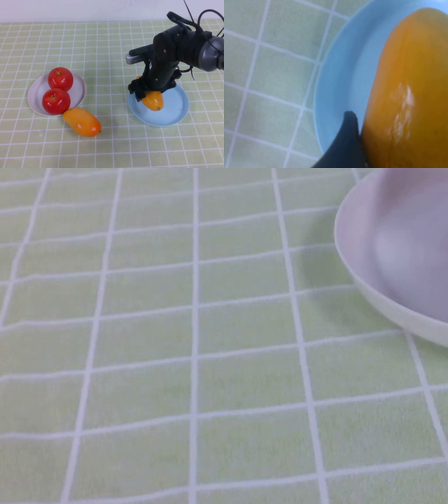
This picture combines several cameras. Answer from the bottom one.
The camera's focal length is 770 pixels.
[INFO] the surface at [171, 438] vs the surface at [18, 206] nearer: surface at [171, 438]
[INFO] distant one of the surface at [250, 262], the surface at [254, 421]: surface at [250, 262]
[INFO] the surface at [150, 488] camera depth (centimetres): 29
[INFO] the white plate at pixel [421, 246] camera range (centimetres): 39
